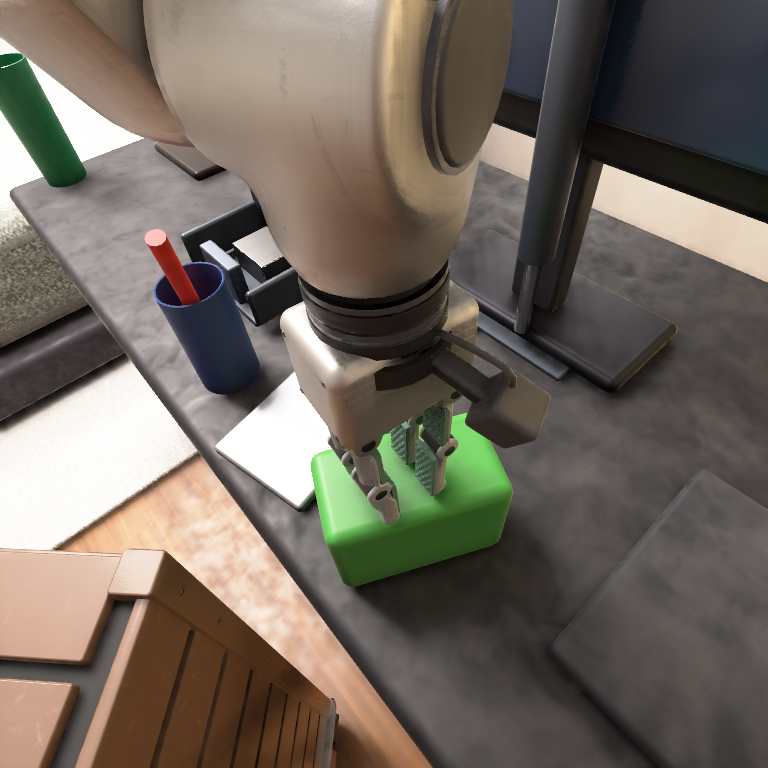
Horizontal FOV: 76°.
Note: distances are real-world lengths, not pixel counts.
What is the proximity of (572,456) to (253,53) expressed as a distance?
0.440 meters

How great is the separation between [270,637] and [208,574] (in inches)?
8.65

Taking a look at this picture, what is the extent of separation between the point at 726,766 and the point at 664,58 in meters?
0.457

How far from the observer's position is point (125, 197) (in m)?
0.850

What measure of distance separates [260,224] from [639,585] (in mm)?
642

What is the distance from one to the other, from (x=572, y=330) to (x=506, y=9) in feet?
1.498

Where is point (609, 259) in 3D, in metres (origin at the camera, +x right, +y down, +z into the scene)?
(0.299, -0.165, 0.654)

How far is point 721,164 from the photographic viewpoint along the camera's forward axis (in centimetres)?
34.9

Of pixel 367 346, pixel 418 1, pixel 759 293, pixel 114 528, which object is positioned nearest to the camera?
pixel 418 1

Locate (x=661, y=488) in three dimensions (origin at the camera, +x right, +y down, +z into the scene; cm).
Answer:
(25.1, 9.5, 44.6)

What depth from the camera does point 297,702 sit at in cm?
64.6

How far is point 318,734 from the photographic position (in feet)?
2.529

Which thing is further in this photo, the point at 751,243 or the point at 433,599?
the point at 751,243

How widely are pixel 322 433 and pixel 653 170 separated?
1.200 feet

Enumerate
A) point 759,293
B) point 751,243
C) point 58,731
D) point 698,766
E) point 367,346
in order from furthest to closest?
point 751,243 → point 759,293 → point 698,766 → point 58,731 → point 367,346

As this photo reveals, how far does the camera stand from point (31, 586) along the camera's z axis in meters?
0.311

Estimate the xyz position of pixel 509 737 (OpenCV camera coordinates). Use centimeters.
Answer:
(8.6, 24.3, 33.9)

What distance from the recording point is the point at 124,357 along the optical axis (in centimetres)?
162.6

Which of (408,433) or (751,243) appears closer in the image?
(408,433)

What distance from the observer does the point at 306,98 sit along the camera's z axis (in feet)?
0.385

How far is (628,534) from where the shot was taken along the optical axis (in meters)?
0.422

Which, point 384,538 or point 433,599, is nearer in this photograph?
point 384,538

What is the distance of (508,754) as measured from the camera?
0.334 meters
